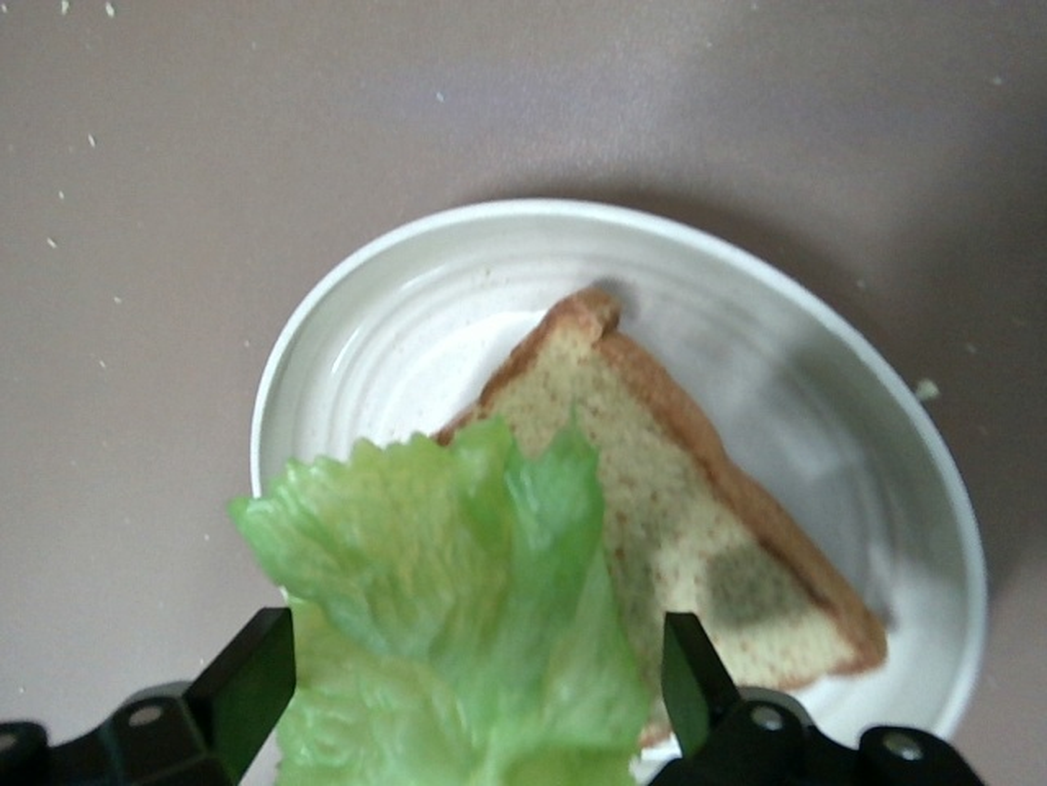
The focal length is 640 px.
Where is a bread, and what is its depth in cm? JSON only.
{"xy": [699, 541], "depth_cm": 15.7}
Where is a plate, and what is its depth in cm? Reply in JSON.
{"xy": [395, 343], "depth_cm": 17.9}
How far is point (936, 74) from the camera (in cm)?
12.5
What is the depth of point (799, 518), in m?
0.162
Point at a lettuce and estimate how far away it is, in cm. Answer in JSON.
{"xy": [463, 654], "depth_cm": 13.8}
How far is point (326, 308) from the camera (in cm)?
17.0
